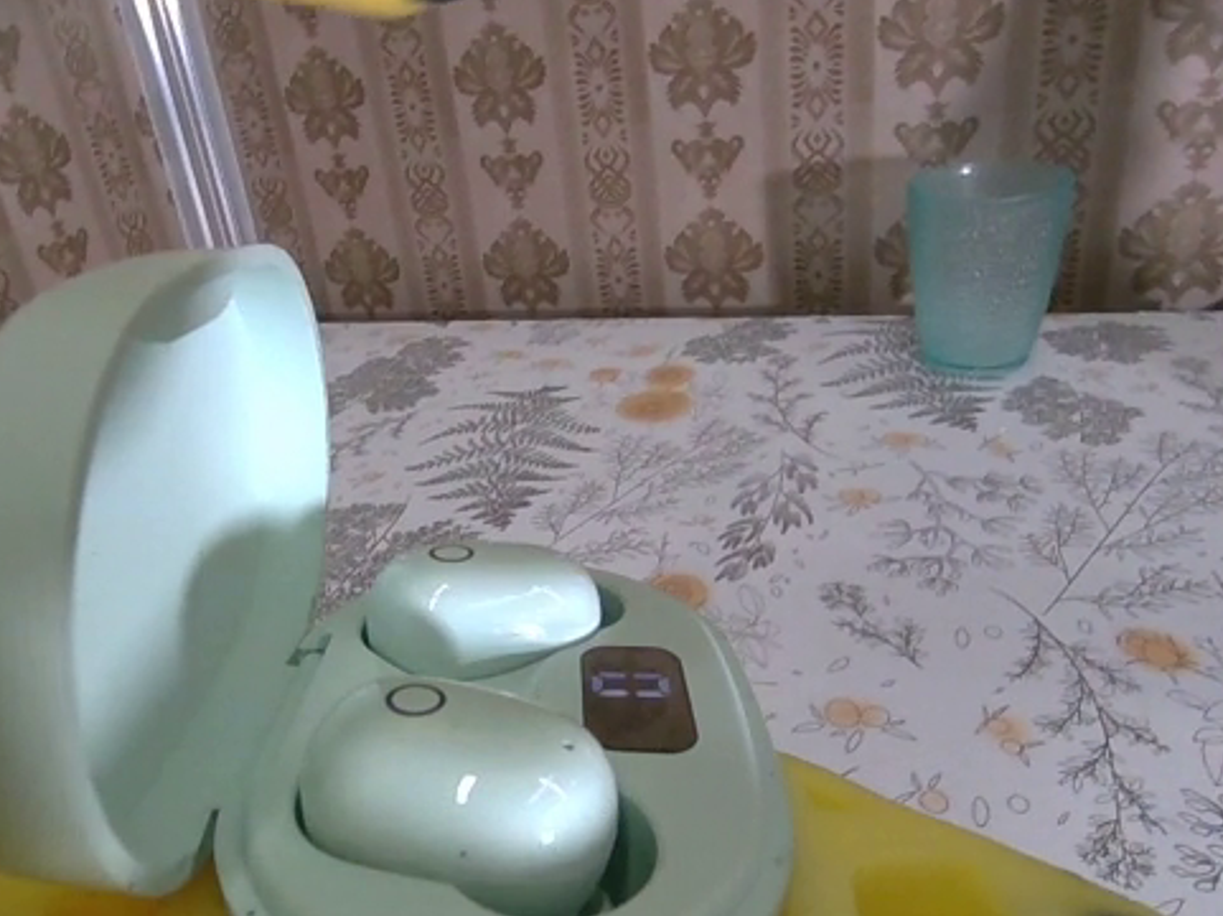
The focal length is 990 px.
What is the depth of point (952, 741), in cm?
30.6
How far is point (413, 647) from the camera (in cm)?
8.3
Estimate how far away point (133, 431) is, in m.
0.073
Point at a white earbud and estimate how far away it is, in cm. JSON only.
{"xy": [464, 784], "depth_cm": 6.1}
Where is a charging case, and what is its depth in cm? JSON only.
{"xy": [128, 667], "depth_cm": 6.9}
